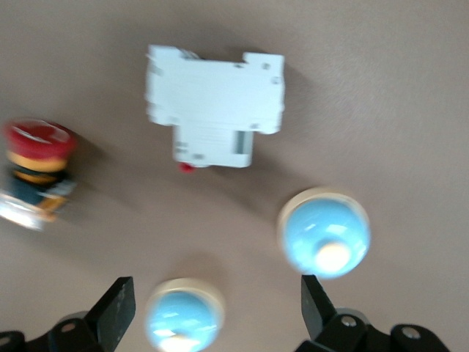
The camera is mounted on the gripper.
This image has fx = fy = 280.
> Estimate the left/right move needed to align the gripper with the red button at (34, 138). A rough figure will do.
12 centimetres left.
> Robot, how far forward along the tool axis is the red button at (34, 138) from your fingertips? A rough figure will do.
4 centimetres.
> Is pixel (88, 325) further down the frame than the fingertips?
Yes.
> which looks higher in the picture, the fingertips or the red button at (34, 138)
The red button at (34, 138).
